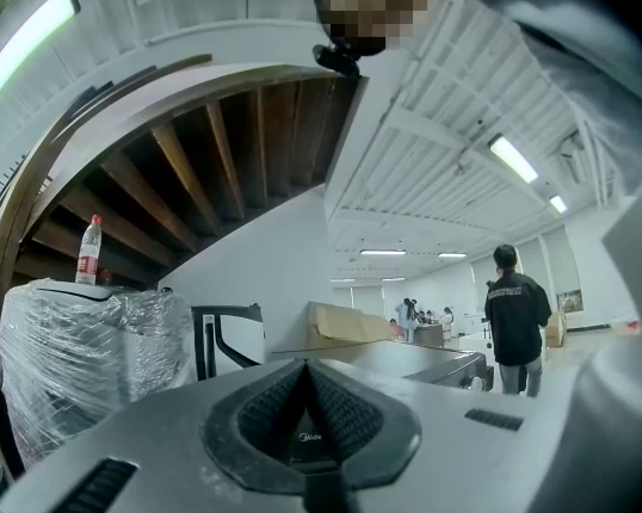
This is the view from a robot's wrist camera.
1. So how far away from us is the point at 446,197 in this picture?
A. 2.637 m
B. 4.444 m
A
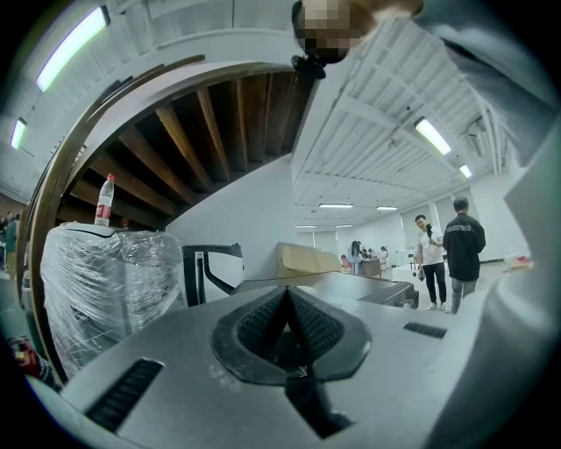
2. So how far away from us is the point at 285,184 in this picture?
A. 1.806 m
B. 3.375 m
A
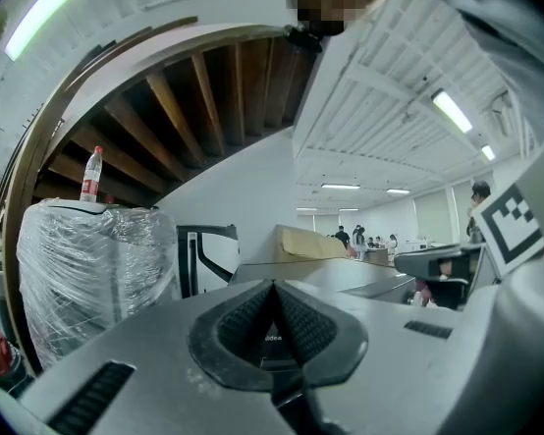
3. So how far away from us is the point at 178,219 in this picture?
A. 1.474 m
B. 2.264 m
A
